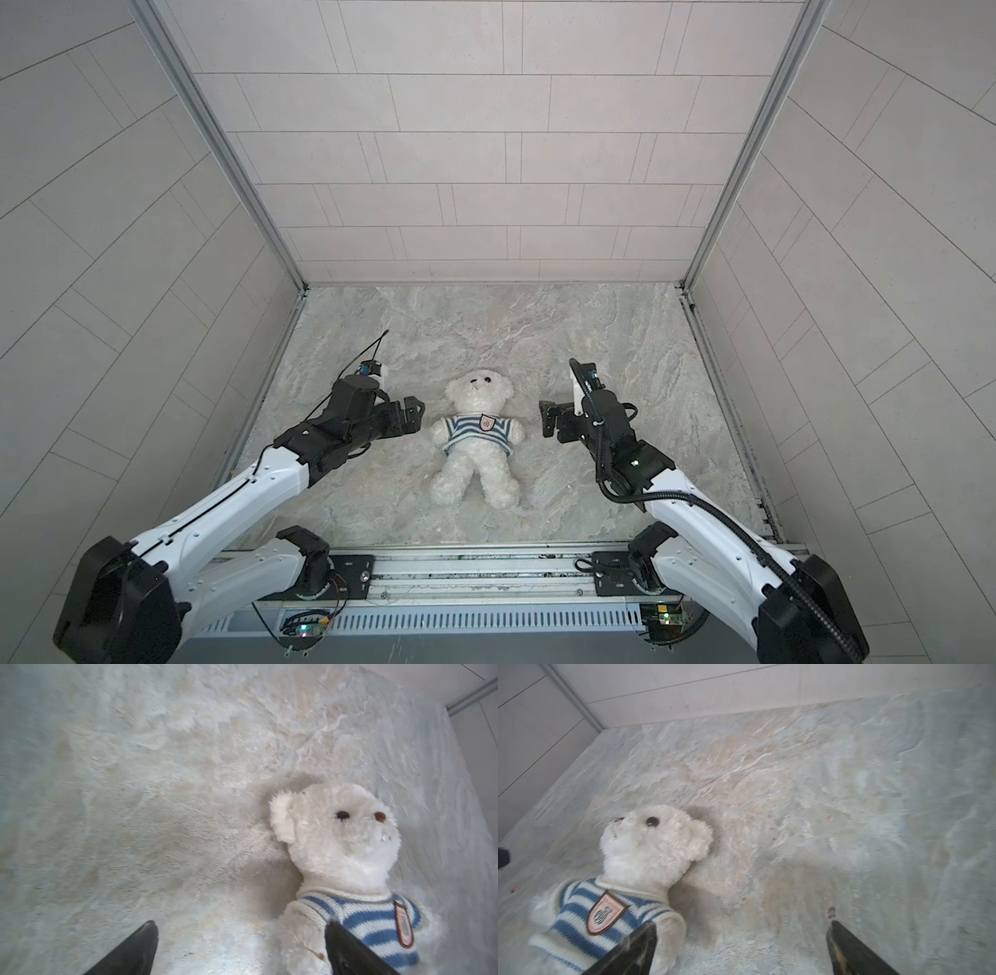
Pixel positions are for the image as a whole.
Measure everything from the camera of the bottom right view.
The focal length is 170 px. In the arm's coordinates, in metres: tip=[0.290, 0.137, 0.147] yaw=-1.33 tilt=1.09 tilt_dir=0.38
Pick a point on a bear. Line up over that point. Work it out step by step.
Bear: at (651, 847)
Spot straight below the gripper: (765, 946)
Gap right in the image: about -0.123 m
Gap up in the image: about 0.099 m
Image right, in the arm's axes = (cos(yaw), sin(yaw)) = (cos(-1.33), sin(-1.33)) = (0.238, -0.971)
Image up, in the arm's axes = (-sin(yaw), cos(yaw)) = (0.971, 0.238)
Move = gap right * image right + gap up * image up = -0.123 * (0.238, -0.971) + 0.099 * (0.971, 0.238) = (0.067, 0.143) m
Target = tip + move = (0.290, 0.137) + (0.067, 0.143) = (0.357, 0.280) m
Distance to move = sqrt(0.067^2 + 0.143^2) = 0.158 m
Lined up before moving (within 0.02 m)? 0.158 >= 0.02, so no
